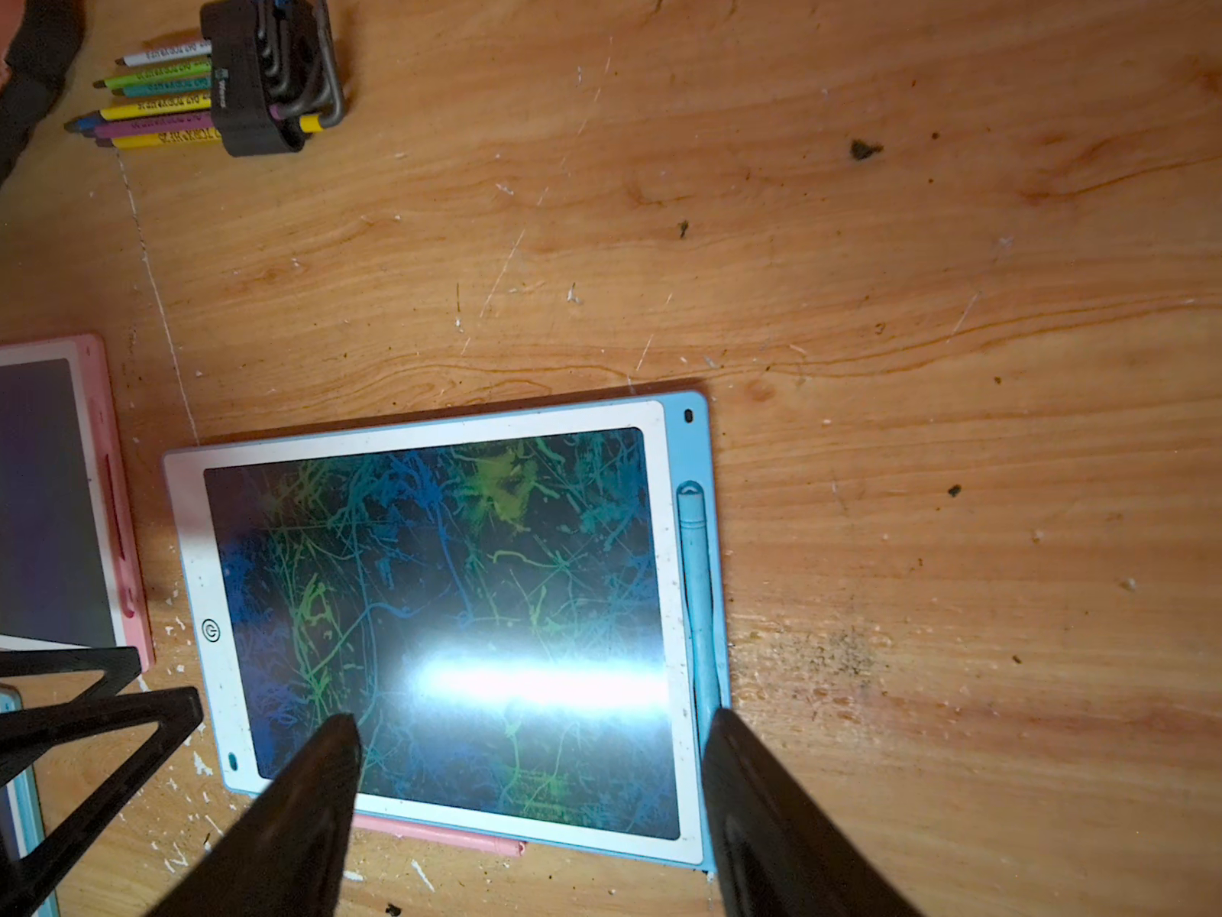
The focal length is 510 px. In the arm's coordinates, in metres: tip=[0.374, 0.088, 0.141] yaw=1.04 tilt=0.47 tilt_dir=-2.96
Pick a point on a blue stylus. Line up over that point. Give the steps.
Blue stylus: pixel (699, 586)
Going straight down, the gripper lands at: (631, 549)
Offset right in the image ≈ 0.027 m
Offset up in the image ≈ -0.011 m
Image right, in the arm's axes = (cos(yaw), sin(yaw)) = (cos(1.04), sin(1.04)) = (0.506, 0.862)
Image up, in the arm's axes = (-sin(yaw), cos(yaw)) = (-0.862, 0.506)
Move = offset right × image right + offset up × image up = 0.027 × (0.506, 0.862) + (-0.011) × (-0.862, 0.506) = (0.023, 0.018) m
Goal = tip + move = (0.374, 0.088) + (0.023, 0.018) = (0.397, 0.106) m
Length of the move = √(0.023² + 0.018²) = 0.029 m
Lined up before moving (within 0.02 m)? 0.029 ≥ 0.02, so no
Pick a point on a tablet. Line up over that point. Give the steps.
Tablet: pixel (449, 595)
Going straight down, the gripper lands at: (631, 549)
Offset right in the image ≈ -0.083 m
Offset up in the image ≈ -0.029 m
Image right, in the arm's axes = (cos(yaw), sin(yaw)) = (cos(1.04), sin(1.04)) = (0.506, 0.862)
Image up, in the arm's axes = (-sin(yaw), cos(yaw)) = (-0.862, 0.506)
Move = offset right × image right + offset up × image up = -0.083 × (0.506, 0.862) + (-0.029) × (-0.862, 0.506) = (-0.017, -0.086) m
Goal = tip + move = (0.374, 0.088) + (-0.017, -0.086) = (0.357, 0.002) m
Length of the move = √((-0.017)² + (-0.086)²) = 0.088 m
Lined up before moving (within 0.02 m)? 0.088 ≥ 0.02, so no
